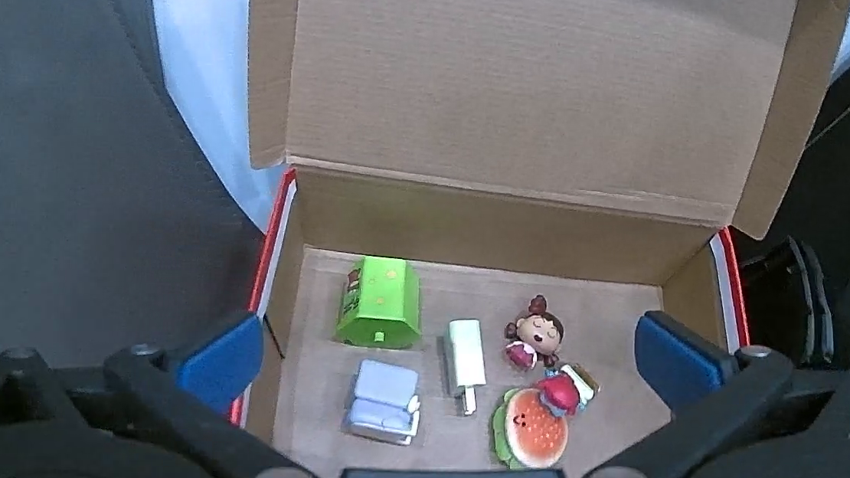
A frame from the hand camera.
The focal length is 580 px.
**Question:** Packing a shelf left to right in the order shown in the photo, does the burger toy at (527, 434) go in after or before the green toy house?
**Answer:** After.

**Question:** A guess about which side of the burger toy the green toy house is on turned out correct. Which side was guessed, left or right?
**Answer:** Left.

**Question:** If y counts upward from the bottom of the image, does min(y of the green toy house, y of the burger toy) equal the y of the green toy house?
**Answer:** No.

